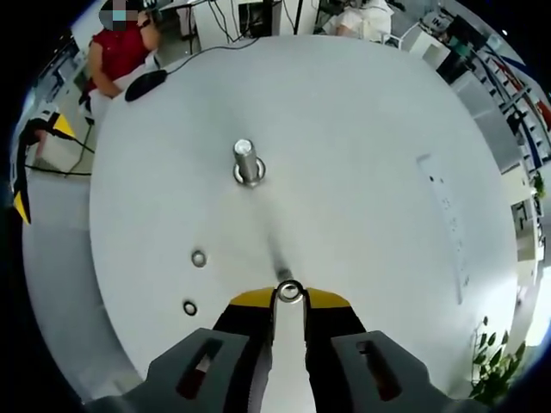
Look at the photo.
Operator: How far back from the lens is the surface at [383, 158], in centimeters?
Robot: around 23.7 centimeters
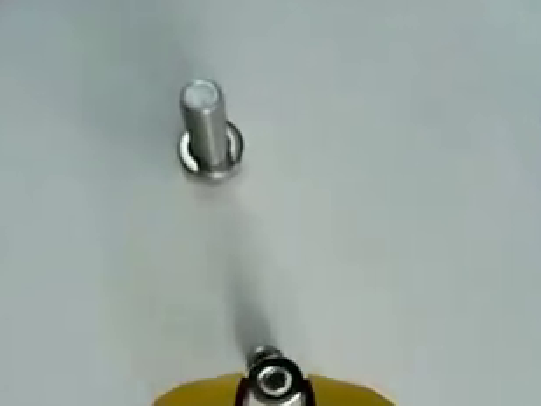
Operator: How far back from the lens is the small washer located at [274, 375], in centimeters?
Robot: around 12.4 centimeters
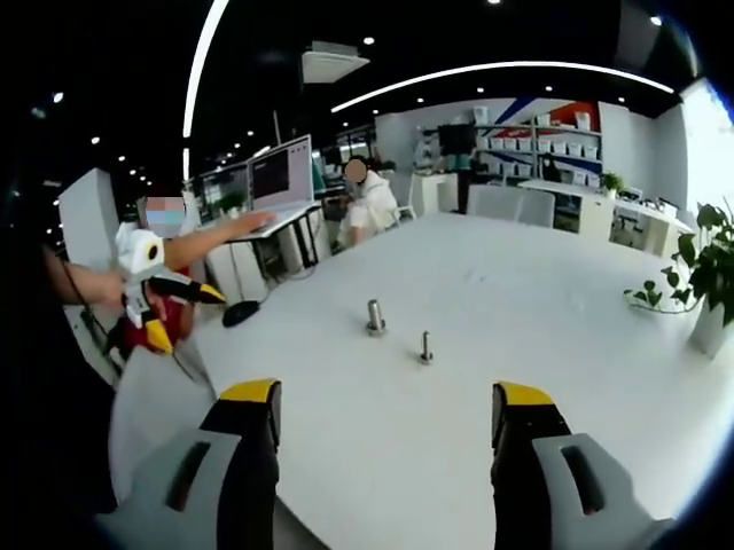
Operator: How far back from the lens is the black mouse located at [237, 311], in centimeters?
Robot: around 53.2 centimeters
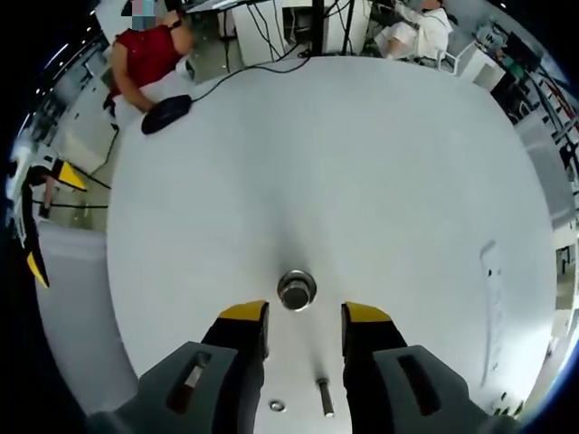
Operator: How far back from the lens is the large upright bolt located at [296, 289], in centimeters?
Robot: around 12.2 centimeters
